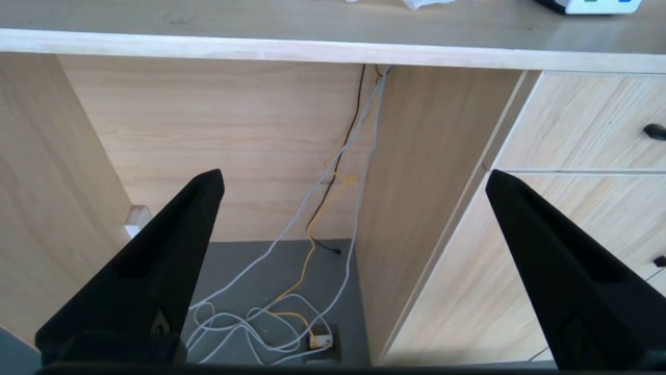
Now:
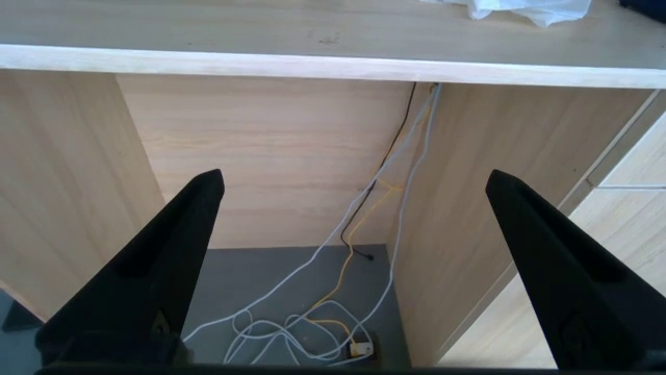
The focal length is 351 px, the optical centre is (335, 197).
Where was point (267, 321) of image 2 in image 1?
[229, 313]
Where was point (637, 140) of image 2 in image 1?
[513, 120]
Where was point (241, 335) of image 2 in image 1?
[202, 327]
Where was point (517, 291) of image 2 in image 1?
[446, 282]
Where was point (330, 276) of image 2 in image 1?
[295, 270]
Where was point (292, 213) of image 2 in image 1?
[256, 206]
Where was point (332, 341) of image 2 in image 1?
[292, 333]
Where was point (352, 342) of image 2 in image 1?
[311, 334]
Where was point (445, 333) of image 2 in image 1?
[392, 325]
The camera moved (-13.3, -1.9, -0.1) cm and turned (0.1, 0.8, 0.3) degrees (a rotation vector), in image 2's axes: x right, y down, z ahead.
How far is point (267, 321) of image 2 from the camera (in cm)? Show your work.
Match in image 1: (229, 313)
Lens distortion: small
Without the rotation = (229, 313) rotated by (-0.1, -0.8, -0.3) degrees = (224, 315)
Parallax in x = 224 − 267 = -43 px
Pixels from centre = 224 − 335 = -111 px
Depth = (focal length × move right − pixels from centre × move ahead) ÷ parallax = (351 × (-13.3) − (-111) × (-0.1)) ÷ (-43) = (-4668.3 − 11.1) ÷ (-43) = -4679.4 ÷ (-43) = 108.8 cm
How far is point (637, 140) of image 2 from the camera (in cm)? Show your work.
Match in image 1: (513, 120)
Lens distortion: small
Without the rotation = (513, 120) rotated by (-0.1, -0.8, -0.3) degrees = (506, 120)
Parallax in x = 506 − 637 = -131 px
Pixels from centre = 506 − 335 = 171 px
Depth = (focal length × move right − pixels from centre × move ahead) ÷ parallax = (351 × (-13.3) − 171 × (-0.1)) ÷ (-131) = (-4668.3 − (-17.1)) ÷ (-131) = -4651.2 ÷ (-131) = 35.5 cm
